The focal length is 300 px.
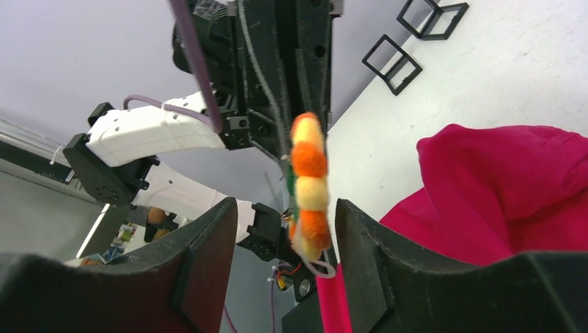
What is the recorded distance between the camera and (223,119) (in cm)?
32.4

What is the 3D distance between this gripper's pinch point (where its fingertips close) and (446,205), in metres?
0.194

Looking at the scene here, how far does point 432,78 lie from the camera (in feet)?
1.751

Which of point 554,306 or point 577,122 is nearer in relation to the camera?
point 554,306

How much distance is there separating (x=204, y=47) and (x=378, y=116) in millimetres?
437

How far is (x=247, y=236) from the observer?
21.02 inches

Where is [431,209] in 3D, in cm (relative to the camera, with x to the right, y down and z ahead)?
(19.0, 6.0, 40.7)

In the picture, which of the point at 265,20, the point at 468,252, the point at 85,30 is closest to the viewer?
the point at 265,20

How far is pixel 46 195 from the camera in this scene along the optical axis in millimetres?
2621

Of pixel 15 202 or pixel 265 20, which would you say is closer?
pixel 265 20

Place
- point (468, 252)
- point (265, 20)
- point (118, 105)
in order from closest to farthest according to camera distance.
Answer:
point (265, 20) < point (468, 252) < point (118, 105)

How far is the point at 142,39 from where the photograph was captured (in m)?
0.613

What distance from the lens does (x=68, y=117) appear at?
0.695m

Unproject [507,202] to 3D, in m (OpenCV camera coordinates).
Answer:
(0.206, 0.035, 0.284)

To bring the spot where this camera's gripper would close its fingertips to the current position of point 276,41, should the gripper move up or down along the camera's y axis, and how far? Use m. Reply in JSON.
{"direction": "up", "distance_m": 0.095}

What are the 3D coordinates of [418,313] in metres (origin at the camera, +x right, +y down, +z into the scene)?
(0.024, 0.028, 0.056)

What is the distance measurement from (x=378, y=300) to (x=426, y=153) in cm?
24.6

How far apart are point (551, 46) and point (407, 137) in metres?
0.219

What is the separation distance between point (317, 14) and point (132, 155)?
320 millimetres

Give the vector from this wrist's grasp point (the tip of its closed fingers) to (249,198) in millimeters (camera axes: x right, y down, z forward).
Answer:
(-125, 80, 772)

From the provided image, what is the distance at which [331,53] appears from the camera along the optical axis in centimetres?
20.2

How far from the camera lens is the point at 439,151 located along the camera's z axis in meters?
0.285

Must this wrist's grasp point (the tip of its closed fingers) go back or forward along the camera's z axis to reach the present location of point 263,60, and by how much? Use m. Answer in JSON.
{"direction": "forward", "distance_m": 0.032}

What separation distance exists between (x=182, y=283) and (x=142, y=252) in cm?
1.7

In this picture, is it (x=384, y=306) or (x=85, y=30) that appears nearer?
(x=384, y=306)

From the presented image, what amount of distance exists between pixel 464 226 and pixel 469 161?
0.203 ft

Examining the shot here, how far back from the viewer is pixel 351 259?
4.03 inches
